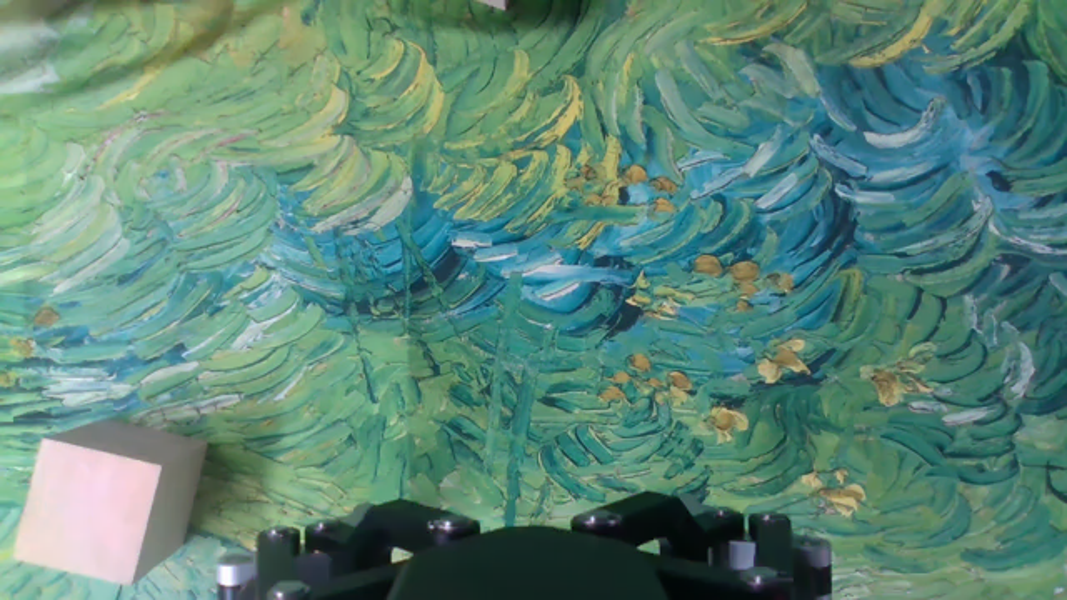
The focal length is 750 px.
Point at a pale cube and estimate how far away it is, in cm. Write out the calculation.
Pixel: (102, 499)
Endpoints: (30, 482), (189, 518)
Size in the image = √((189 − 30)² + (518 − 482)²) = 163 px
True size ≈ 7.8 cm
Distance = focal length × true size / size in the image = 750 × 7.8 / 163 = 35.9 cm
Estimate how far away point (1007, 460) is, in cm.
42.4
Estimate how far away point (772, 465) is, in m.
0.421
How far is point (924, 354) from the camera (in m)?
0.423
